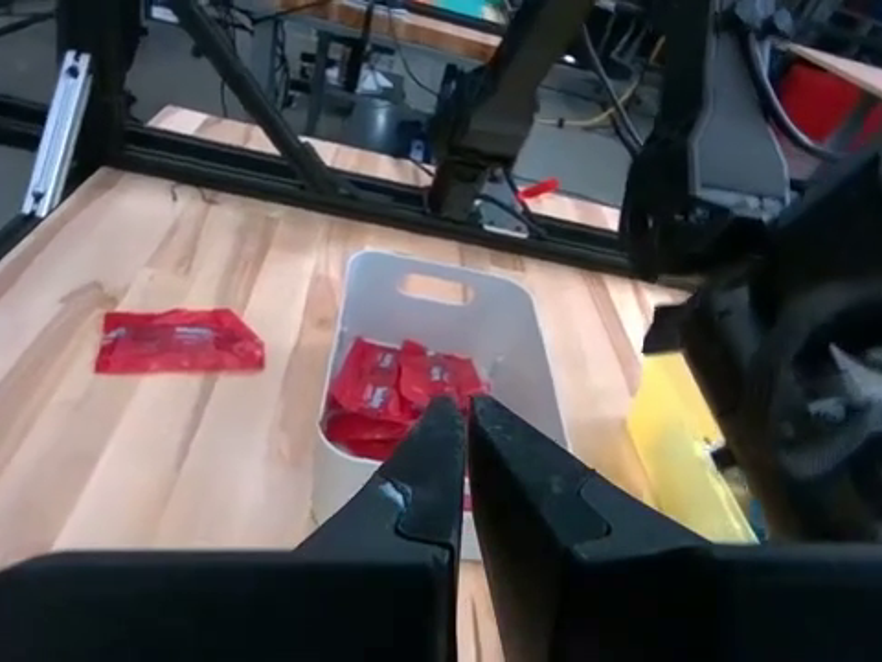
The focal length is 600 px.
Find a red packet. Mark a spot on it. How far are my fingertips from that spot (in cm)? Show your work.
Where the fingertips would meet: at (476, 426), depth ≈ 10.9 cm
Red packet: at (175, 341), depth ≈ 42.1 cm
Ahead = object depth − fingertip depth = 42.1 − 10.9 = 31.2 cm
Right of the fingertips ≈ -18.2 cm
Down from the fingertips ≈ -0.7 cm
Straight-line distance = √(ahead² + right² + down²) = √(31.2² + (-18.2)² + (-0.7)²) = 36.1 cm
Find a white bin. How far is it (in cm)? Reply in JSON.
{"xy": [486, 330], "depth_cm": 47.0}
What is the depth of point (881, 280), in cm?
20.0
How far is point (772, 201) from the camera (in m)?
0.27
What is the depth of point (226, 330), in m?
0.44
